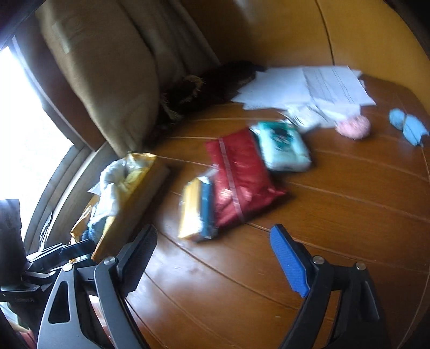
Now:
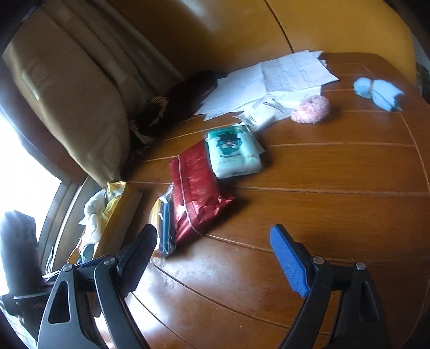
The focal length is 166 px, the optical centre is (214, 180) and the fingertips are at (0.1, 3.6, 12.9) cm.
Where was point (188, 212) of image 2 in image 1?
[236, 197]
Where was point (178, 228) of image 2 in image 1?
[220, 212]
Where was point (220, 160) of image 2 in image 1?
[275, 152]
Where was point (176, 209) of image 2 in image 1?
[220, 192]
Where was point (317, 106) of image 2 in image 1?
[361, 125]
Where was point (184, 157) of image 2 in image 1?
[227, 141]
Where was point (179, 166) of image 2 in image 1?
[221, 149]
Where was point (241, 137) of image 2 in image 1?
[293, 135]
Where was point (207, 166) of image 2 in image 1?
[257, 155]
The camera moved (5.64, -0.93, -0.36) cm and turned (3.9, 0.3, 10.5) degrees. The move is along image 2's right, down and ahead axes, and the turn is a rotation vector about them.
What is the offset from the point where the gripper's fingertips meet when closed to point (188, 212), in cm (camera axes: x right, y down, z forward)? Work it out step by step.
Match in image 1: (236, 197)
Lens distortion: small
Corrected for the turn = (236, 197) rotated by (-3.9, -0.3, -10.5) degrees = (239, 204)
Disparity in x = 239 - 188 = 51 px
Pixels from centre = 239 - 214 = 25 px
Depth = (focal length × move right - pixels from centre × move ahead) / disparity = (166 × 5.64 - 25 × (-0.36)) / 51 = (936.24 - (-9)) / 51 = 945.24 / 51 = 18.5 cm
Right of the camera = (x - centre x) × depth / focal length = (188 - 214) × 18.5 / 166 = -2.9 cm
Down from the camera = (y - centre y) × depth / focal length = (212 - 180) × 18.5 / 166 = 3.6 cm
Offset = (right, down, depth) - fingertips = (-2.9, 3.6, 18.5) - (0.1, 3.6, 12.9) = (-3.0, 0.0, 5.6) cm
Would closing now pinch that exact spot? no
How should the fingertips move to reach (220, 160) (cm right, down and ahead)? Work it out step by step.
Match in image 1: (275, 152)
Lens distortion: small
Corrected for the turn = (275, 152) rotated by (-3.9, -0.3, -10.5) degrees = (268, 153)
Disparity in x = 268 - 220 = 48 px
Pixels from centre = 268 - 214 = 54 px
Depth = (focal length × move right - pixels from centre × move ahead) / disparity = (166 × 5.64 - 54 × (-0.36)) / 48 = (936.24 - (-19.44)) / 48 = 955.68 / 48 = 19.9 cm
Right of the camera = (x - centre x) × depth / focal length = (220 - 214) × 19.9 / 166 = 0.7 cm
Down from the camera = (y - centre y) × depth / focal length = (160 - 180) × 19.9 / 166 = -2.4 cm
Offset = (right, down, depth) - fingertips = (0.7, -2.4, 19.9) - (0.1, 3.6, 12.9) = (0.6, -6.0, 7.0) cm
Would closing now pinch that exact spot? no
